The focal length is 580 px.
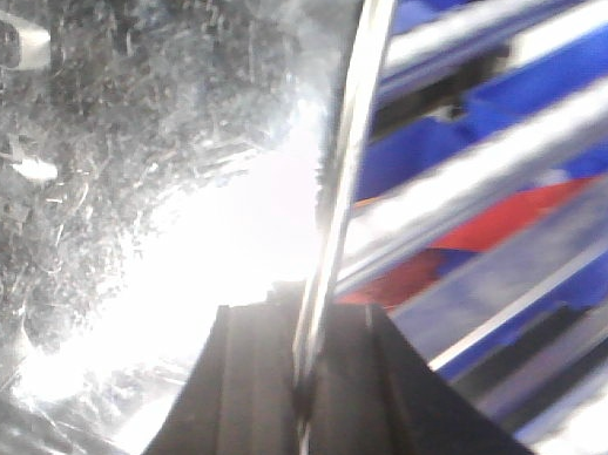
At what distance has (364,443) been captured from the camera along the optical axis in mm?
81

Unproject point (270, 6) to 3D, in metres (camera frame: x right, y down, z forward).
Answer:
(-0.009, -0.061, 0.155)

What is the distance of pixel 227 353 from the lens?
98 mm

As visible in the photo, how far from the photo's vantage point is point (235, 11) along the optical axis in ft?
0.533

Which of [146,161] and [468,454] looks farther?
[146,161]

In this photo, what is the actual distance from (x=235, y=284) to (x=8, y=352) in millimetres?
104

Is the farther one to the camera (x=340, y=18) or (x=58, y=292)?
(x=58, y=292)

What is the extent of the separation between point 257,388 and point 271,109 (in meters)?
0.091

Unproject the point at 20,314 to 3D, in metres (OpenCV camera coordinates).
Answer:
(-0.105, 0.032, 0.217)

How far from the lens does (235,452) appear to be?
0.078 m

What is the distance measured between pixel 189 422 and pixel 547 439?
0.294 m

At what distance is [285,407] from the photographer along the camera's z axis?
0.285 feet

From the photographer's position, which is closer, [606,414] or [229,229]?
[229,229]

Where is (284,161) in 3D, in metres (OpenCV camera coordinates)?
(-0.005, -0.019, 0.163)

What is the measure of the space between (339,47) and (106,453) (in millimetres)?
170

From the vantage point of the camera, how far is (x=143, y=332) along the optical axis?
201mm

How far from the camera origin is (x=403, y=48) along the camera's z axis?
48.6cm

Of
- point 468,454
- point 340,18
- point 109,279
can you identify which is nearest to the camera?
point 468,454

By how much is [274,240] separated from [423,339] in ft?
0.786

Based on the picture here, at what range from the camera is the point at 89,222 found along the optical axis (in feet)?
0.653

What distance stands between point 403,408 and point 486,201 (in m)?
0.349

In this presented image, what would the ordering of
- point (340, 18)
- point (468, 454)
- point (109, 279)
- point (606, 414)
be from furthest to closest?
point (606, 414)
point (109, 279)
point (340, 18)
point (468, 454)

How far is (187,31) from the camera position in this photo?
0.559ft
